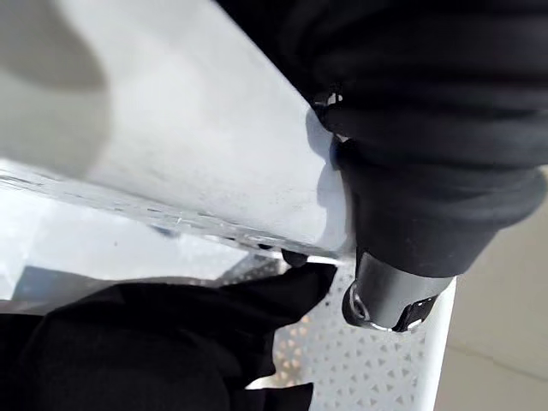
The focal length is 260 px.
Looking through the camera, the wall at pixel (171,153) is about 5.0cm away.
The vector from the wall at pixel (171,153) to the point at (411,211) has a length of 5.5cm.
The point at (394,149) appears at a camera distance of 5.6cm.
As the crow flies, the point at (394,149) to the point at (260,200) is 3.3cm.
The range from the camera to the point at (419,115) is 4.8cm.
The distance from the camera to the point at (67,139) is 4.2cm.
